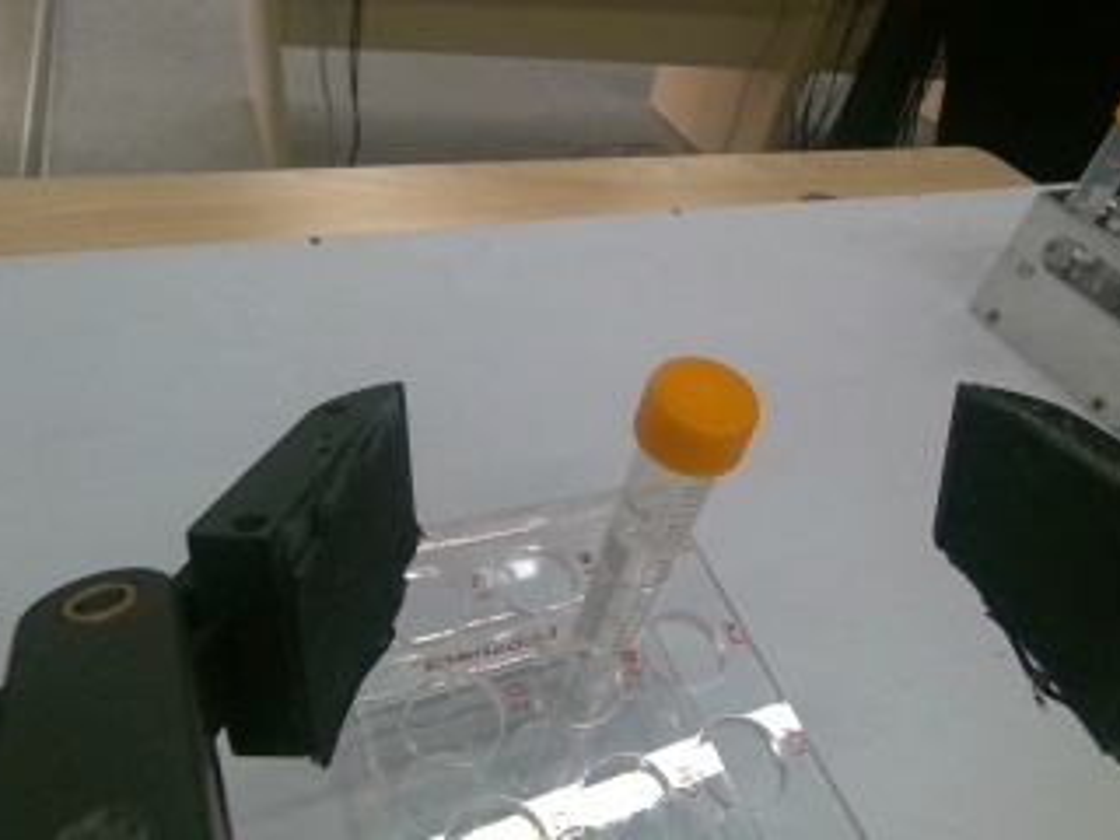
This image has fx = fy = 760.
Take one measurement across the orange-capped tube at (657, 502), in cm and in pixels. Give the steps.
Physical size ≈ 6.1 cm
Opposite edges: (594, 645), (718, 367)
Size in the image = √((718 − 594)² + (645 − 367)²) = 304 px
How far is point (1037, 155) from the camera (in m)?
1.27
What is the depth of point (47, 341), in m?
0.27
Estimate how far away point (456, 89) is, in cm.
217.1
